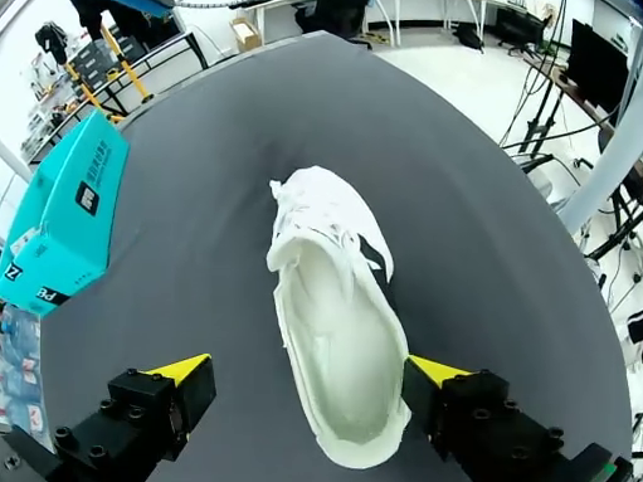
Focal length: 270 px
> So how far away from us is the point at (x=478, y=363) in this picture? Answer in millimeters. Just the number.
213
> Can you tell how far the point at (x=253, y=71) is from the camera? Answer in millimeters. Just the number.
596
> Find out if the point at (x=164, y=81) is farther than 1000 millimetres from the camera
Return a boolean.
True
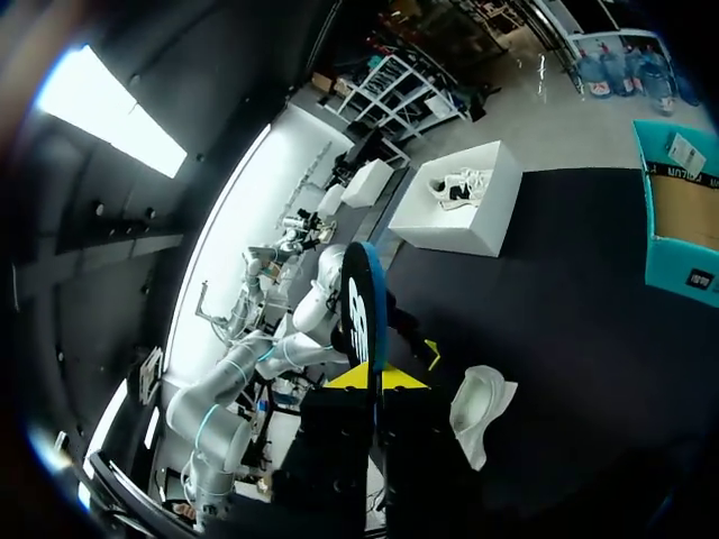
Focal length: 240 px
> So how far away from us is the point at (x=363, y=117) in this picture? Answer in millimeters. Just the number.
3989
> Can you tell how far the point at (x=197, y=307) is from the camera? Answer in millimeters. Just the number.
1635
> Find out if the point at (x=504, y=273) is farther than 300 millimetres from the camera
Return a boolean.
True
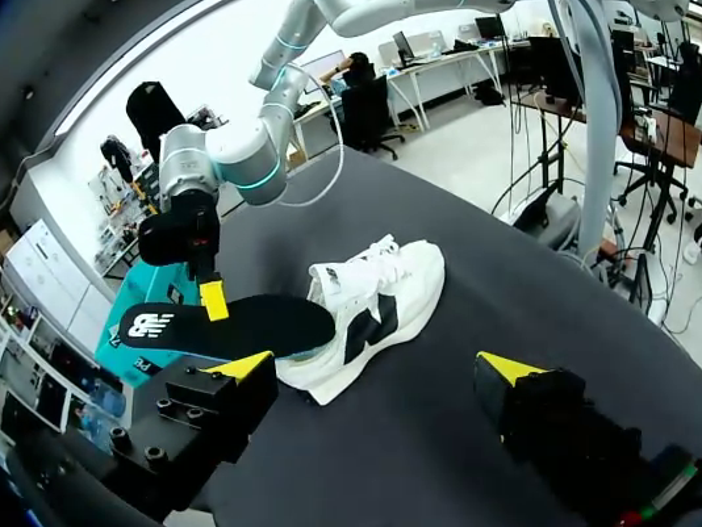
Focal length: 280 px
> So how far away from us is the point at (x=155, y=334) in this picture? Answer in millimeters. Just the number.
233
> Can you tell how far the point at (x=349, y=467) is from the camera? Answer in millimeters. Just the number.
271
> Find out if the point at (x=443, y=363) is farther than 150 millimetres from the camera
Return a boolean.
True
